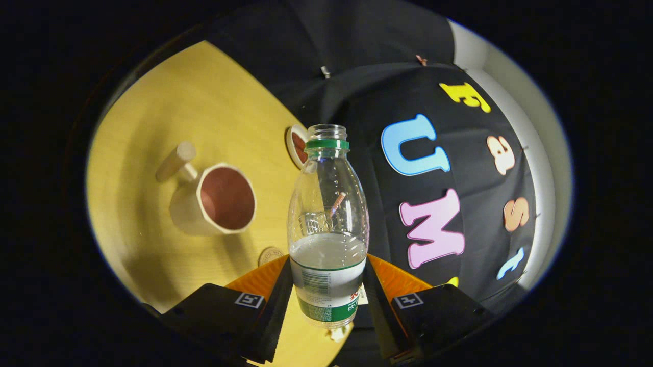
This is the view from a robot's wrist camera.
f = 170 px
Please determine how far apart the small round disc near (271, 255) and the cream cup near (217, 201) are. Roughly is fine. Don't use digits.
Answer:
Fifteen centimetres
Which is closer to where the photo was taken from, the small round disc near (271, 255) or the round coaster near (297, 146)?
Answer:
The small round disc
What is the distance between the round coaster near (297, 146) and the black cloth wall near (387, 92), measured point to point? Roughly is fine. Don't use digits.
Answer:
Sixty-nine centimetres
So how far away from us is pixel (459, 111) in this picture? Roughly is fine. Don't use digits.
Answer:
Sixty-three centimetres
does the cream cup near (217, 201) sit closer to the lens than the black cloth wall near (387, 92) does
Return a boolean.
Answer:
True
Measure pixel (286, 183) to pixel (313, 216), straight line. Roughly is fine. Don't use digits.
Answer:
Thirty-eight centimetres
